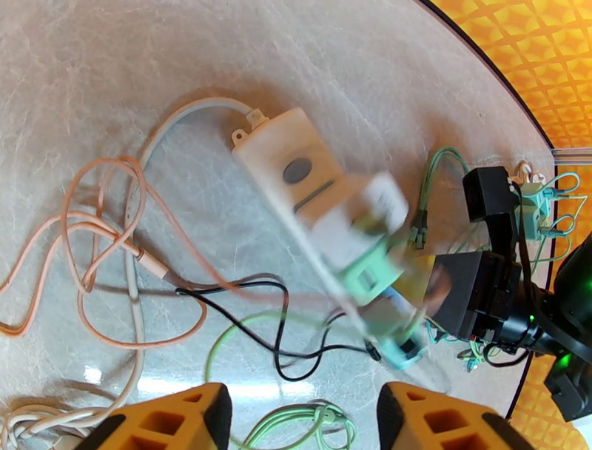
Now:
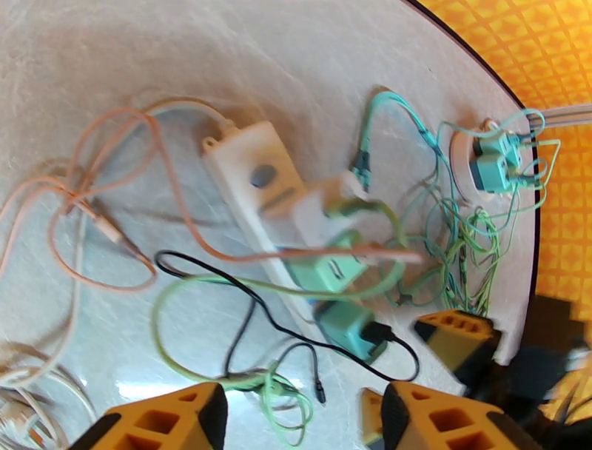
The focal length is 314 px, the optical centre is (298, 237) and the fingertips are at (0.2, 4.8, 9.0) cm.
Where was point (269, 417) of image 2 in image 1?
[320, 440]
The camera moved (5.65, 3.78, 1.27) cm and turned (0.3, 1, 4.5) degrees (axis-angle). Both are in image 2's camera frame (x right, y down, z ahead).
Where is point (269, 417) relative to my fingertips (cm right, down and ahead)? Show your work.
Match in image 1: (320, 440)
Lens distortion: too large to triangulate
Depth ≈ 23.6 cm
Right of the camera ≈ -2.5 cm
Down from the camera ≈ 15.6 cm
Offset = (right, down, depth) − fingertips = (-2.5, 15.6, 23.6) − (0.2, 4.8, 9.0) = (-2.7, 10.8, 14.6) cm
If I closed now, would that point be between the fingertips? no
